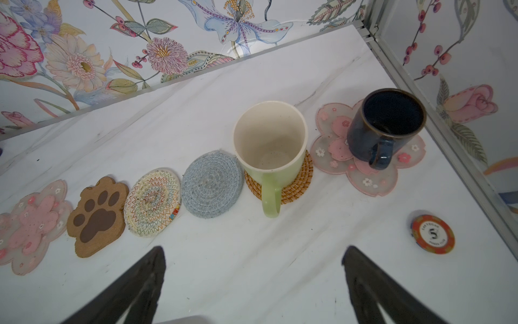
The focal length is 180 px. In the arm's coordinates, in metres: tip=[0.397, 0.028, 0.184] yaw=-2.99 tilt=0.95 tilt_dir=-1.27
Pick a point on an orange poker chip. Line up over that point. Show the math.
Orange poker chip: at (433, 234)
Going straight down, the gripper lands at: (276, 253)
Error right in the picture: about 0.185 m
Error up in the picture: about 0.016 m
Picture right, in the arm's axes = (cos(yaw), sin(yaw)) = (cos(-2.99), sin(-2.99)) = (-0.989, -0.151)
Picture up, in the arm's axes = (-sin(yaw), cos(yaw)) = (0.151, -0.989)
Move = error right * picture right + error up * picture up = 0.185 * (-0.989, -0.151) + 0.016 * (0.151, -0.989) = (-0.181, -0.044) m
Goal = tip + move = (0.397, 0.028) + (-0.181, -0.044) = (0.216, -0.016) m
Length of the move = sqrt((-0.181)^2 + (-0.044)^2) = 0.186 m
Lined up before moving (within 0.02 m)? 0.186 >= 0.02, so no
